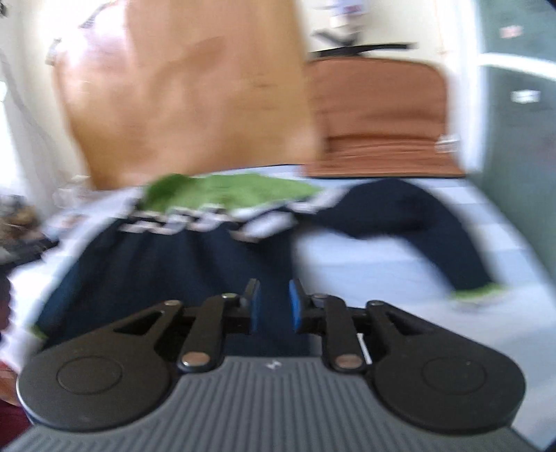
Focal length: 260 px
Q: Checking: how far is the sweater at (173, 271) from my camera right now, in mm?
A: 288 mm
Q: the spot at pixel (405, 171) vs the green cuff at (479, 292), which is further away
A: The spot at pixel (405, 171)
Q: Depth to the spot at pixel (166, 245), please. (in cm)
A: 33.5 cm
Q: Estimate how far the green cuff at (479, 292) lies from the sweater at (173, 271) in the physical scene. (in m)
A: 0.337 m
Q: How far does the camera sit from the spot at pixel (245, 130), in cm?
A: 49.2 cm
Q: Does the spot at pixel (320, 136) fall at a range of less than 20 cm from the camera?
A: No
